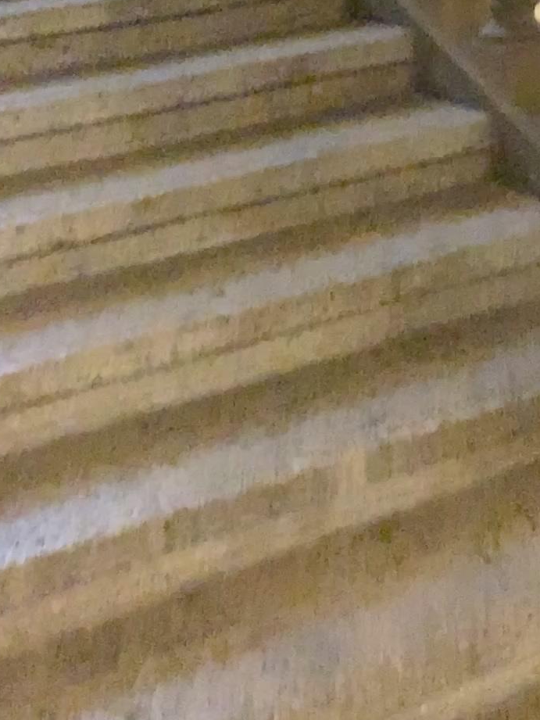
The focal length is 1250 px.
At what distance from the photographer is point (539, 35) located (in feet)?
8.62

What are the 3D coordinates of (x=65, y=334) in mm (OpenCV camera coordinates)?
(-367, -46, 2255)

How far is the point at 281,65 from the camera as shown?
9.76 ft

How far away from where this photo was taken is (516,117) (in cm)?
269

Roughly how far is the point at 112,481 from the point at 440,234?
87 centimetres

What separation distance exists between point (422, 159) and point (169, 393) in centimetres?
84

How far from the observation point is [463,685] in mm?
1834

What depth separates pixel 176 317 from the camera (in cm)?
228

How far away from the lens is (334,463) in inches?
81.8

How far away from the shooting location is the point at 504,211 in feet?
8.59

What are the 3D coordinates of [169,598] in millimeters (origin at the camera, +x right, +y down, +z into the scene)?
(-156, 374, 2017)

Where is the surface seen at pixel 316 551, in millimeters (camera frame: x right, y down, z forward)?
(78, 315, 2099)

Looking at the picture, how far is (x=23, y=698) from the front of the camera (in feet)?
6.12

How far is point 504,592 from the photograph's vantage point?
1.94 m
